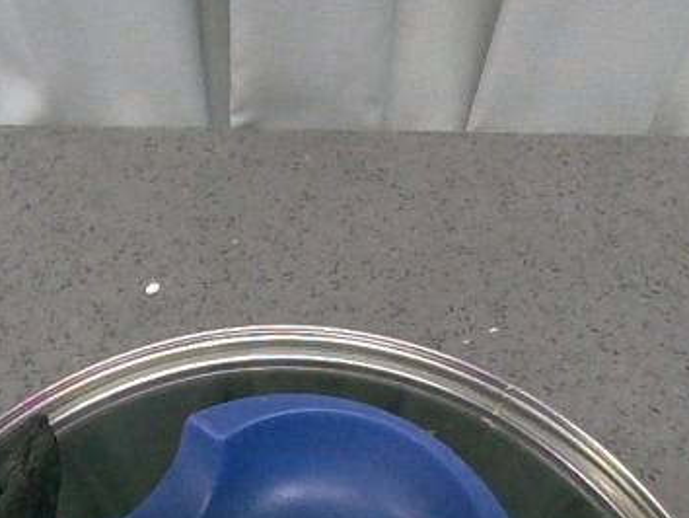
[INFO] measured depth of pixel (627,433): 27.8 cm
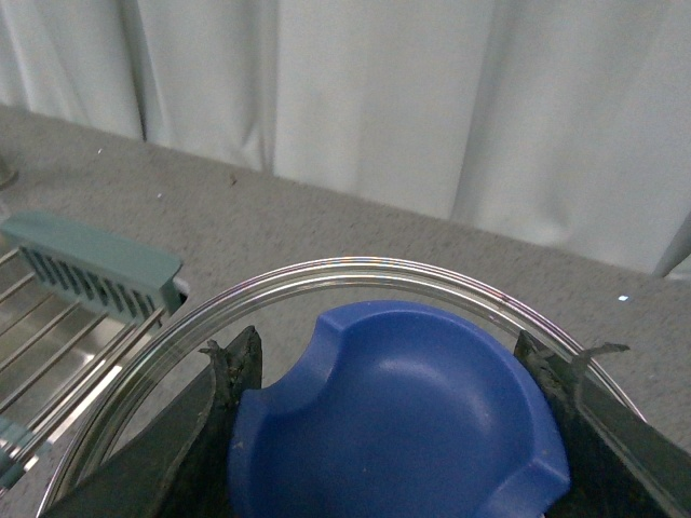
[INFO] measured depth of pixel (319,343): 8.6 cm
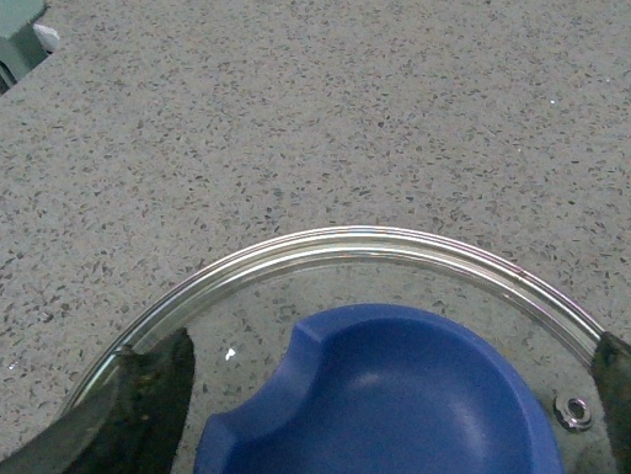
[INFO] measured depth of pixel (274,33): 25.2 cm
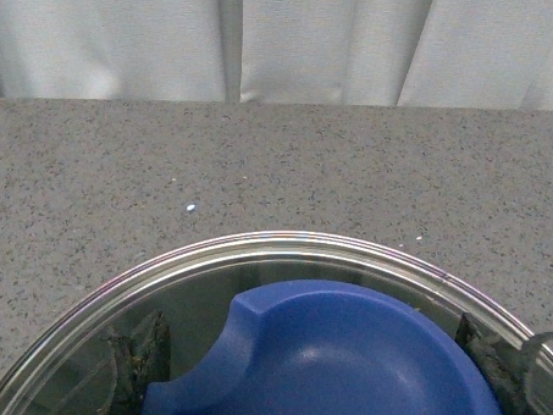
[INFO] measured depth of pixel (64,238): 27.9 cm
